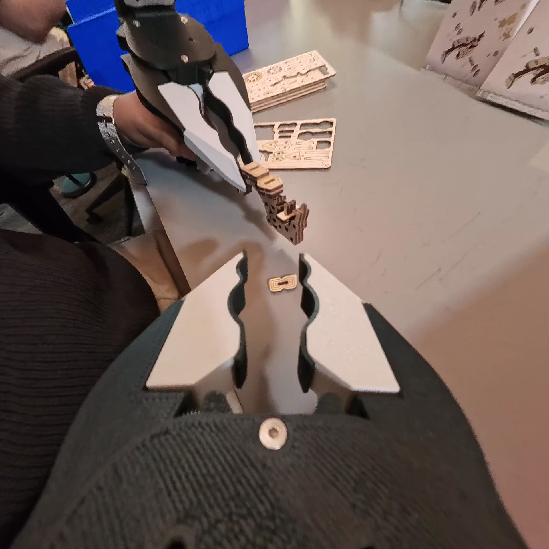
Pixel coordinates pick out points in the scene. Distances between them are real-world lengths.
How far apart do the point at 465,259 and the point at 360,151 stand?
0.16m

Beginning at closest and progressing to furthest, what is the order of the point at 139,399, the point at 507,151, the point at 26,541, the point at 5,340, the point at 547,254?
the point at 26,541
the point at 139,399
the point at 5,340
the point at 547,254
the point at 507,151

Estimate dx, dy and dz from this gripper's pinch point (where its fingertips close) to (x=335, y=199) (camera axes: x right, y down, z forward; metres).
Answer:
(0.062, -0.062, 0.083)

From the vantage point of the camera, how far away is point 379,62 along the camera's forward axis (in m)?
0.34

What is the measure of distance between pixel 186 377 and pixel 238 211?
209 millimetres

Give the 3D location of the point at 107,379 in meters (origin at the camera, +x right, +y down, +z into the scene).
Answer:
(-0.046, 0.029, 0.064)

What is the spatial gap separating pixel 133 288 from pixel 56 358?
0.11 meters

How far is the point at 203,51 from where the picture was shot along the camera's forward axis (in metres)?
0.20

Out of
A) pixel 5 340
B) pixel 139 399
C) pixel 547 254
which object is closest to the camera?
pixel 139 399

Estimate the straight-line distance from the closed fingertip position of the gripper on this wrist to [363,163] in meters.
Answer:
0.18

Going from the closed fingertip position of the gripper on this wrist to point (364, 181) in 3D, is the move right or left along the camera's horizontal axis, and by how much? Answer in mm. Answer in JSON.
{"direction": "right", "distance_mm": 94}

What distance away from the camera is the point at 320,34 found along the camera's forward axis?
419mm

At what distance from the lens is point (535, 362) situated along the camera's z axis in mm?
146

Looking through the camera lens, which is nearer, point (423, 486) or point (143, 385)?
point (423, 486)

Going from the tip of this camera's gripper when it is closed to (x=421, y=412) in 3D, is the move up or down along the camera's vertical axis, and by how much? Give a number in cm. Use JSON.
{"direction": "down", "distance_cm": 4.9}

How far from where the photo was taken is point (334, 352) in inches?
2.84

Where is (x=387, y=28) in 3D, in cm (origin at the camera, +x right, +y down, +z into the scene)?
(19.1, -41.5, 38.8)

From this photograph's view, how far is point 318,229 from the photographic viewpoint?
221 millimetres

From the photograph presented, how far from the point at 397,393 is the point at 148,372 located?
0.07 m

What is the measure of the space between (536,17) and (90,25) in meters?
0.54

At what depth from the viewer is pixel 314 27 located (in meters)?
0.44

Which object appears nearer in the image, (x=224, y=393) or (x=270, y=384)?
(x=224, y=393)

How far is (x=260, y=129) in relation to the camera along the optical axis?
0.31 m

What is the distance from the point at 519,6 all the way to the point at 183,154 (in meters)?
0.36

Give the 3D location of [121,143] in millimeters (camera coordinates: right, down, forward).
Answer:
(-183, -157, 276)

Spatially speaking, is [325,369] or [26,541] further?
[325,369]
